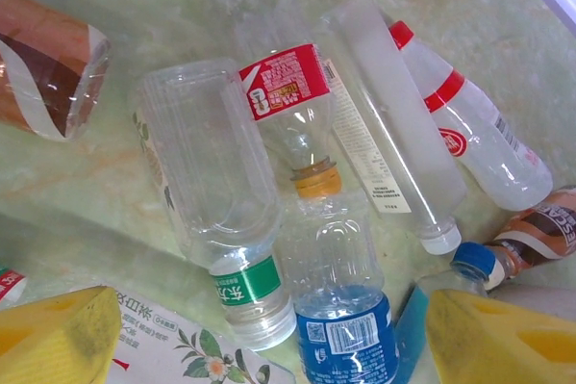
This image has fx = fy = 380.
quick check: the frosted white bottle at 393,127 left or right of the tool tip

right

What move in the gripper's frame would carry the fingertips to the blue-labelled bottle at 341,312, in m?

0.041 m right, then 0.112 m down, then 0.085 m forward

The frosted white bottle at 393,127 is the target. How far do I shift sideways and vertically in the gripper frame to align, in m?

0.083 m right, then 0.032 m down

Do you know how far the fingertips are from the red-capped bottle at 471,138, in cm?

29.0 cm

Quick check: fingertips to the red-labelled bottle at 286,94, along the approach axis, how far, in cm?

14.3 cm

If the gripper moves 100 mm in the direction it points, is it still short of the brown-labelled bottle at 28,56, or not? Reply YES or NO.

NO

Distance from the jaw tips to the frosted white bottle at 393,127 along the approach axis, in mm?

176 mm

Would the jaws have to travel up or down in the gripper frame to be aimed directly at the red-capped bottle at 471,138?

down

